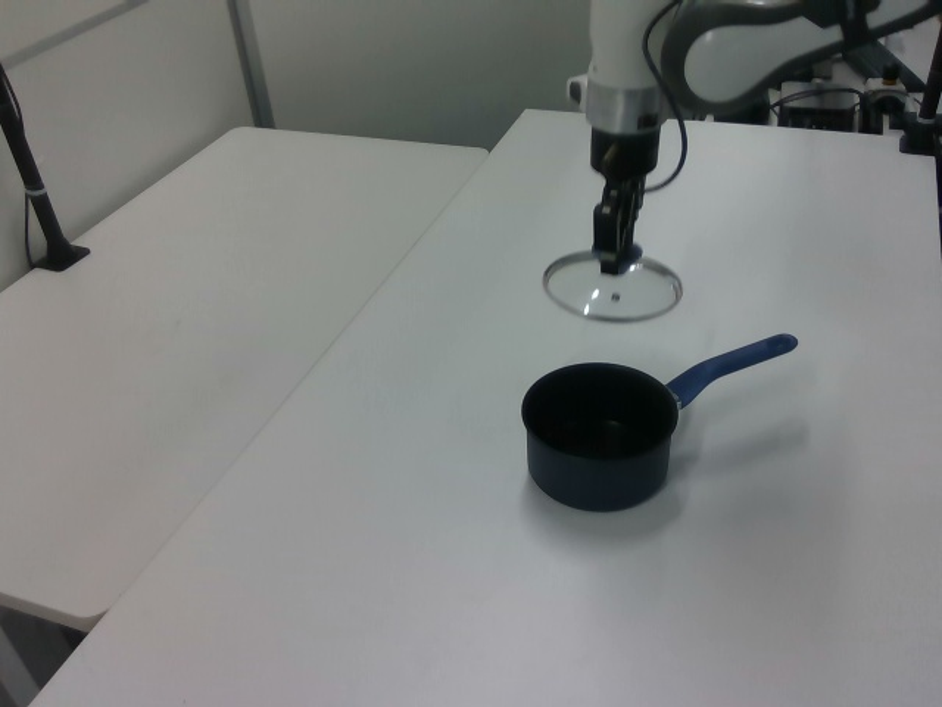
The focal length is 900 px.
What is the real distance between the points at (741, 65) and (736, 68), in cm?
0.4
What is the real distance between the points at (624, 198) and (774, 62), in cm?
24.3
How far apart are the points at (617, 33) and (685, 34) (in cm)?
9.9
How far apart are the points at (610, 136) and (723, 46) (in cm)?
20.3
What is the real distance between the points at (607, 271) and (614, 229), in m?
0.076
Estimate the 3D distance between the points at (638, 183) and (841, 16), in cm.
30.0
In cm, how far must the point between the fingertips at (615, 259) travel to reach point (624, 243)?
2.9
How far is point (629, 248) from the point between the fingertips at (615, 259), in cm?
3.0
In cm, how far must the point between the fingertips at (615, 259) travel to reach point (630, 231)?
3.9
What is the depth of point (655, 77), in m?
0.910
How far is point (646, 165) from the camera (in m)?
0.974
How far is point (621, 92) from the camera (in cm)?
91.4
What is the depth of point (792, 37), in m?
0.780
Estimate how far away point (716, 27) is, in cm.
78.4
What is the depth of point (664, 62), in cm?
82.7
